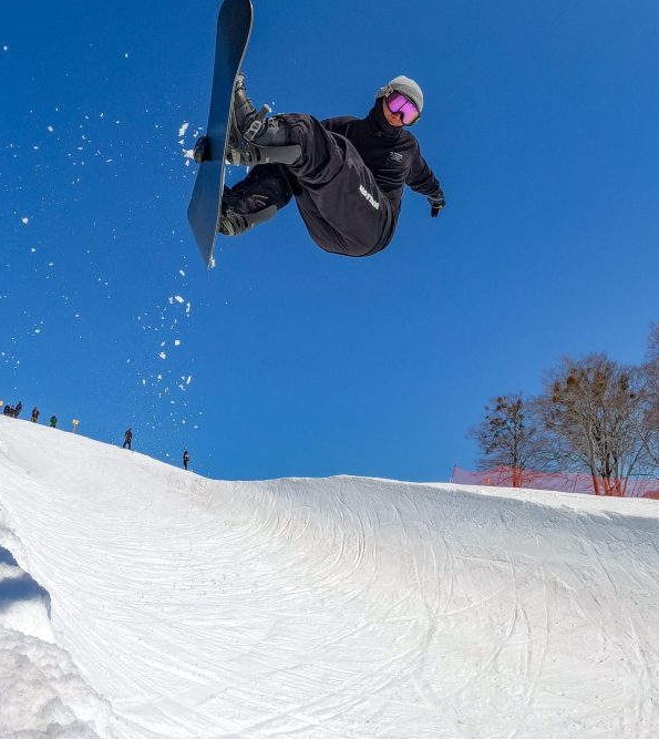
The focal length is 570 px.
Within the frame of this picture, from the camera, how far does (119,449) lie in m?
21.4

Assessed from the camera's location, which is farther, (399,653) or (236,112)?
(399,653)

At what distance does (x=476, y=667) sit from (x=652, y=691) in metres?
1.67

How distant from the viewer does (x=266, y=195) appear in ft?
20.6

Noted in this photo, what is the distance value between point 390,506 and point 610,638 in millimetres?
4926

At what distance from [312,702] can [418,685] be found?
1.31m

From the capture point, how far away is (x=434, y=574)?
9004mm

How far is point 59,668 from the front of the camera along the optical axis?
2328mm

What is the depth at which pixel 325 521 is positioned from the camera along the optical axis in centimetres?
1241

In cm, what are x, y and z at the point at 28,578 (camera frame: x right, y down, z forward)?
(-157, 107, 302)

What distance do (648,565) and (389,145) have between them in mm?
5786

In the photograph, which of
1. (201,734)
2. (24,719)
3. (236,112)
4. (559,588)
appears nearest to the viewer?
(24,719)

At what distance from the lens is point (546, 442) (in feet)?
97.5

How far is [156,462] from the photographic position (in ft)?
71.3

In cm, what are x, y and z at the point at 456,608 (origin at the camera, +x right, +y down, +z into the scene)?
(169, 315, 806)

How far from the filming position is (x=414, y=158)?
6792mm

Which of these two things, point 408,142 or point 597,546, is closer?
point 408,142

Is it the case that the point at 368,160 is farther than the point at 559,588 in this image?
No

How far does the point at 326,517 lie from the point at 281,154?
29.2 ft

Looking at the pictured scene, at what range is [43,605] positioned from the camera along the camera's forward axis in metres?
2.85

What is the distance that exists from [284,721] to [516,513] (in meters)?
5.04

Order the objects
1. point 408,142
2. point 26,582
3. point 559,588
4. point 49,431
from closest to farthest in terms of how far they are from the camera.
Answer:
point 26,582
point 408,142
point 559,588
point 49,431

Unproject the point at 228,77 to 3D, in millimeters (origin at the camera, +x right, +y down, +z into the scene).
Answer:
(-1069, -3110, 5659)
